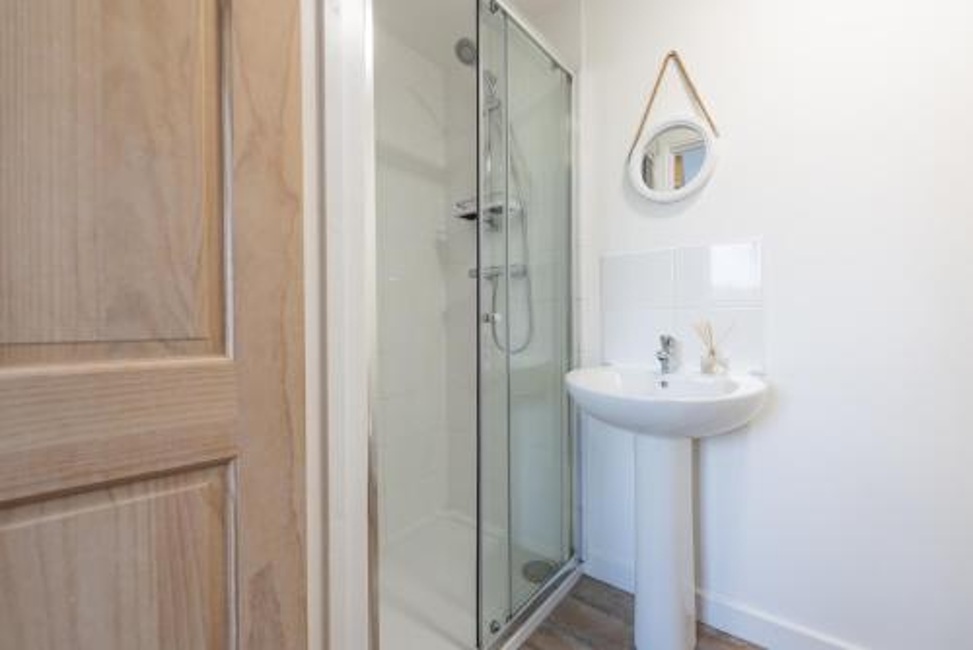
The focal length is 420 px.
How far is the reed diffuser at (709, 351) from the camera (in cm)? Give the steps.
Edges: (707, 321), (714, 374)
Physical span ≈ 17.8 cm
Span in pixels = √((714 − 707)² + (374 − 321)²) = 53 px
Depth = focal length × physical span ÷ span in pixels = 420 × 17.8 ÷ 53 = 141.1 cm
